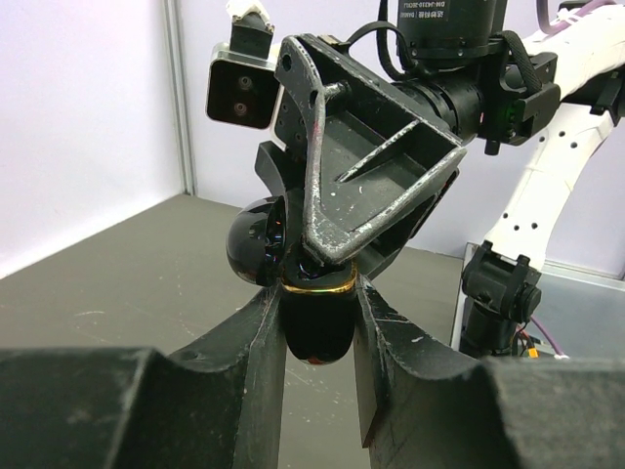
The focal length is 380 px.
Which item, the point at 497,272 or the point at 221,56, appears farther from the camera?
the point at 497,272

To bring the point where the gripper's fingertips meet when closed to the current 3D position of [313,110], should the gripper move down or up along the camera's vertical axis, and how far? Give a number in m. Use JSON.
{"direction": "up", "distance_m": 0.071}

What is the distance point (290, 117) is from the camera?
211mm

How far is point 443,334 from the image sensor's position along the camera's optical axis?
0.564 meters

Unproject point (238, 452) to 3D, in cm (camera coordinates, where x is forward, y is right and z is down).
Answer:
(6.9, -1.4, 4.0)

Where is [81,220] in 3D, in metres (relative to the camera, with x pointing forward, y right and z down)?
(0.778, -0.485, -0.031)

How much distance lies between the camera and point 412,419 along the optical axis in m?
0.054

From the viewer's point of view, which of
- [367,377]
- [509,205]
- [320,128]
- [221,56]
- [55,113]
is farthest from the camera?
[55,113]

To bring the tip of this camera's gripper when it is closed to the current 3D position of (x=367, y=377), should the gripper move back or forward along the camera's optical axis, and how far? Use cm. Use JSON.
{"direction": "back", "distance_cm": 6.1}

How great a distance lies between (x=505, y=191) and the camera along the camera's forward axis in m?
0.749

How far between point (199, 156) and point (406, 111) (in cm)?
92.4

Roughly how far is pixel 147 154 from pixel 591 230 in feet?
3.142

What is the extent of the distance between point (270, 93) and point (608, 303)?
2.325 feet

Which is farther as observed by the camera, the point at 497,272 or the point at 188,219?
the point at 188,219

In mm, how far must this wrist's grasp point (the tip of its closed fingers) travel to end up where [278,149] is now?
99

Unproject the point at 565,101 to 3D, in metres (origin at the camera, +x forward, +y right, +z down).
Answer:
(0.443, 0.292, -0.157)

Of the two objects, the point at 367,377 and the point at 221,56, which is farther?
the point at 221,56

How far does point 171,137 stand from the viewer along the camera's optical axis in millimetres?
956

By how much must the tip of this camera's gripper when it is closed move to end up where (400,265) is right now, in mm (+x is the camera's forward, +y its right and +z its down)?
(582, 159, 38)

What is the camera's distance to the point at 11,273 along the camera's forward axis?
0.657 meters

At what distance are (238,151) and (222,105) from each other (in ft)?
2.413

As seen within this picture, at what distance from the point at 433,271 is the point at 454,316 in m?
0.129

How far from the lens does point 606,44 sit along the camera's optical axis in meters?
0.352

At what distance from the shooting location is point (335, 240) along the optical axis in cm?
11.8

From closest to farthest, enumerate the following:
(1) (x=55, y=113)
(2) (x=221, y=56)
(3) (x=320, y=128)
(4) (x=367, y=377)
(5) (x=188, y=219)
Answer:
(4) (x=367, y=377) → (3) (x=320, y=128) → (2) (x=221, y=56) → (1) (x=55, y=113) → (5) (x=188, y=219)

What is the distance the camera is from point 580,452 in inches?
1.13

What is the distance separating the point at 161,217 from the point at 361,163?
2.667 feet
